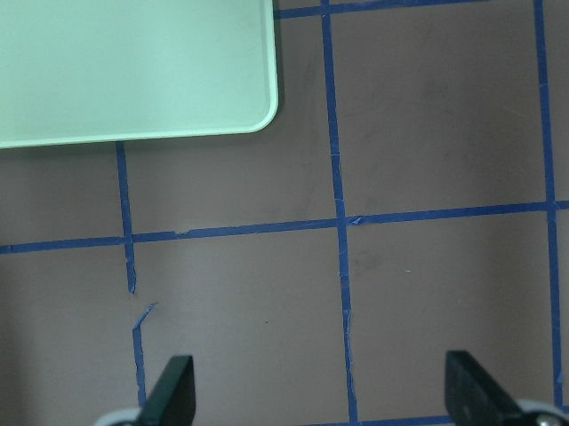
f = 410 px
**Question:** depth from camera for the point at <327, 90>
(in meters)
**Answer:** 0.462

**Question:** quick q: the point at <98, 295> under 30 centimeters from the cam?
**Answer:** No.

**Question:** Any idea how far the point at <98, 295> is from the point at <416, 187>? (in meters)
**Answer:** 0.387

